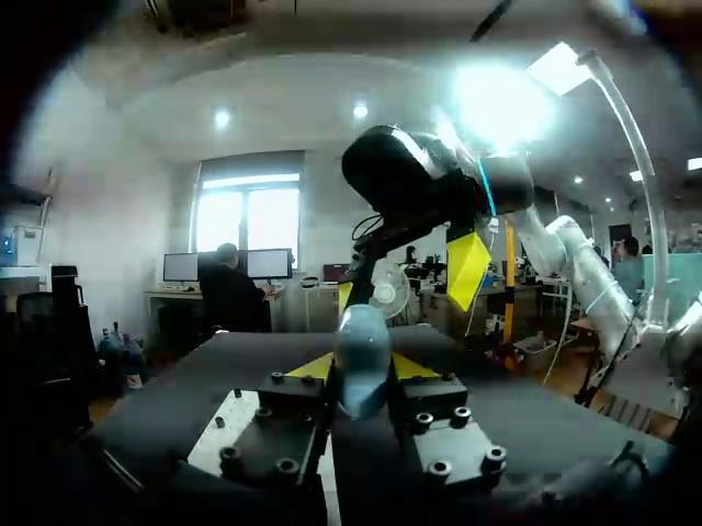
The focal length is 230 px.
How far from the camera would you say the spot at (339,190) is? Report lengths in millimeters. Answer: Close to 2837 millimeters.
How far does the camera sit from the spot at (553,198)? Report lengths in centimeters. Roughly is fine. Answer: It's about 328 centimeters away.
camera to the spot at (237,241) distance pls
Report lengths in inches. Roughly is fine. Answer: It's 107 inches away.
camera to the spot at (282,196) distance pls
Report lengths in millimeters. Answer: It's 2814 millimeters away.
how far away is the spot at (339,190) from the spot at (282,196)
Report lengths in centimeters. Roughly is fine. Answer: Somewhere around 76 centimeters.
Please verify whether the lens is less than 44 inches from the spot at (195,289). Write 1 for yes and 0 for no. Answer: 0
